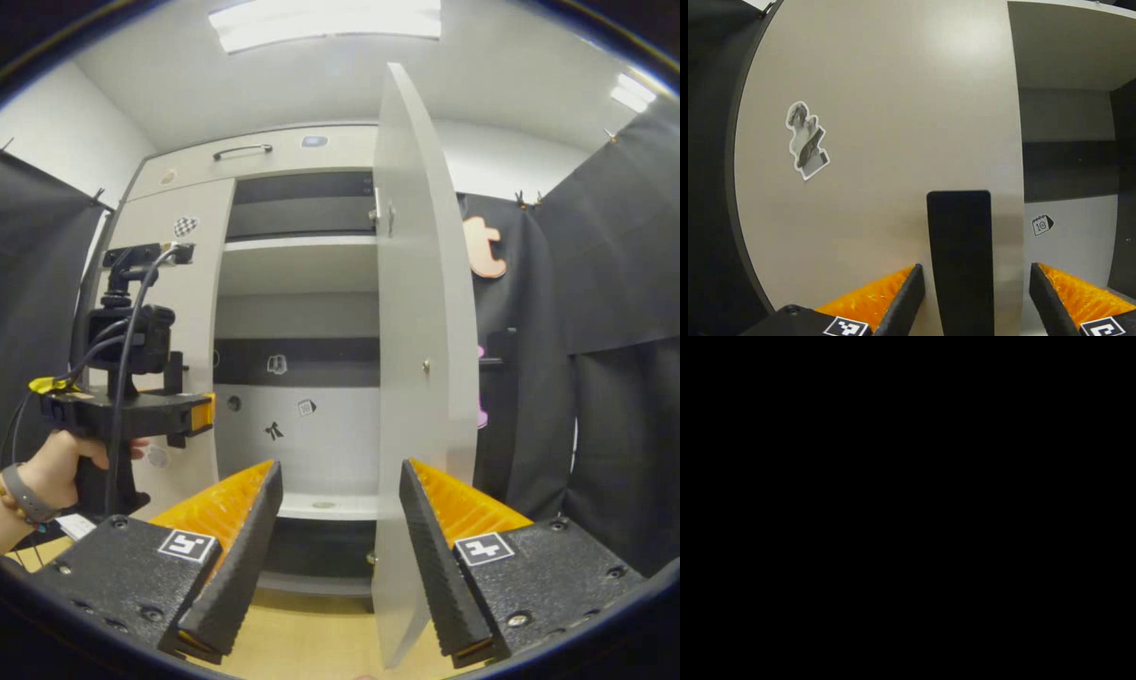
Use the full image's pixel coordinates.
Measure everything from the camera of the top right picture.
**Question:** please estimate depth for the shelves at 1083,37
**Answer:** 17.5 cm

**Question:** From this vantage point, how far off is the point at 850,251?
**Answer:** 15.7 cm

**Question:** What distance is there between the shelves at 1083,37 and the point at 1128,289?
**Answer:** 47.9 cm

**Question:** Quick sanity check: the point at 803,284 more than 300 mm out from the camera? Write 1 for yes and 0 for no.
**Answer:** 0

